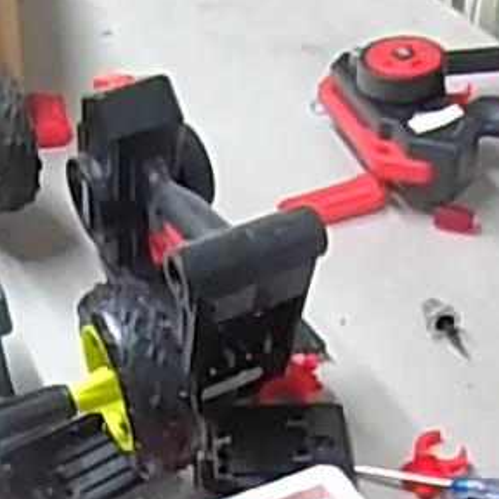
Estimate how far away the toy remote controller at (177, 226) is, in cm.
58.9
